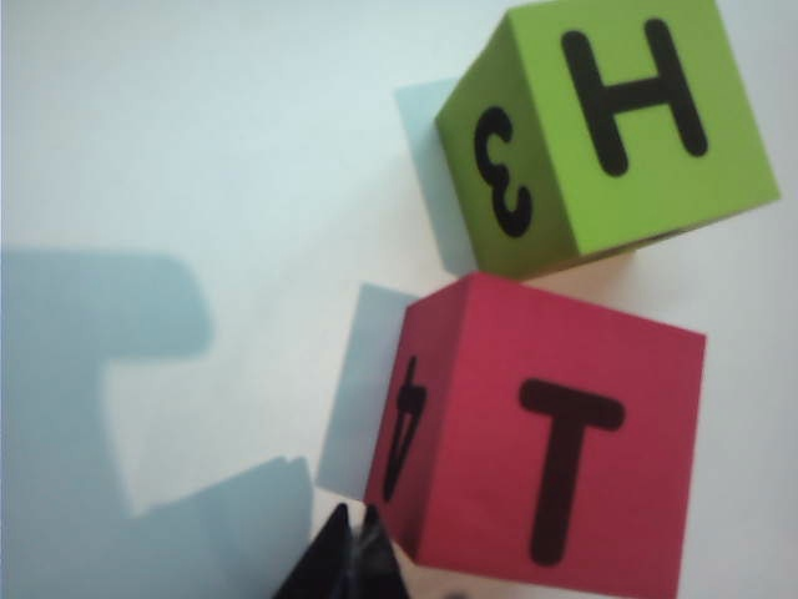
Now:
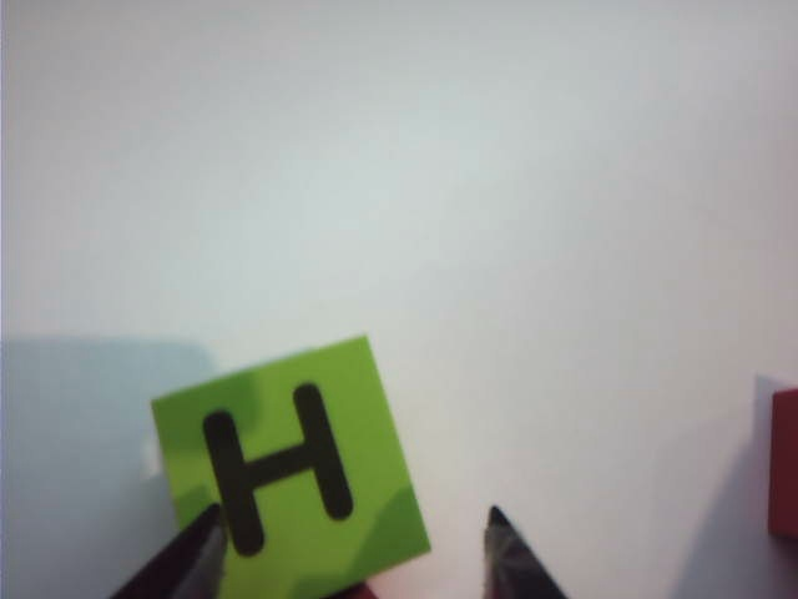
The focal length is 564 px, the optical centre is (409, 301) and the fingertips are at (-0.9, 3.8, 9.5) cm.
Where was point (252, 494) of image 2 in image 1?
[612, 116]
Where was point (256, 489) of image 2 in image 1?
[616, 113]
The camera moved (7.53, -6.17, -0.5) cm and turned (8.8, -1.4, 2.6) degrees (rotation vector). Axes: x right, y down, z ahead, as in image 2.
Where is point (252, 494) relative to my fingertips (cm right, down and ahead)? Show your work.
Match in image 1: (612, 116)
Lens distortion: small
Without the rotation = (612, 116) rotated by (-8.8, 1.4, -2.6) degrees = (613, 198)
Parallax in x = 613 − 252 = 361 px
Pixels from centre = 613 − 409 = 204 px
Depth = (focal length × move right − pixels from centre × move ahead) / parallax = (564 × 7.53 − 204 × (-0.5)) / 361 = (4246.92 − (-102)) / 361 = 4348.92 / 361 = 12.0 cm
Right of the camera = (x − centre x) × depth / focal length = (252 − 409) × 12.0 / 564 = -3.3 cm
Down from the camera = (y − centre y) × depth / focal length = (494 − 301) × 12.0 / 564 = 4.1 cm
From the fingertips = (right, down, depth) − fingertips = (-3.3, 4.1, 12.0) − (-0.9, 3.8, 9.5) = (-2.4, 0.3, 2.5) cm
Between the fingers? no
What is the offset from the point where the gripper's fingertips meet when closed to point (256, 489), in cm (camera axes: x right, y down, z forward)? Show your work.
Match in image 1: (616, 113)
Lens distortion: small
Without the rotation = (616, 113) rotated by (-8.8, 1.4, -2.6) degrees = (617, 195)
Parallax in x = 617 − 256 = 361 px
Pixels from centre = 617 − 409 = 208 px
Depth = (focal length × move right − pixels from centre × move ahead) / parallax = (564 × 7.53 − 208 × (-0.5)) / 361 = (4246.92 − (-104)) / 361 = 4350.92 / 361 = 12.1 cm
Right of the camera = (x − centre x) × depth / focal length = (256 − 409) × 12.1 / 564 = -3.3 cm
Down from the camera = (y − centre y) × depth / focal length = (489 − 301) × 12.1 / 564 = 4.0 cm
From the fingertips = (right, down, depth) − fingertips = (-3.3, 4.0, 12.1) − (-0.9, 3.8, 9.5) = (-2.4, 0.2, 2.6) cm
Between the fingers? no
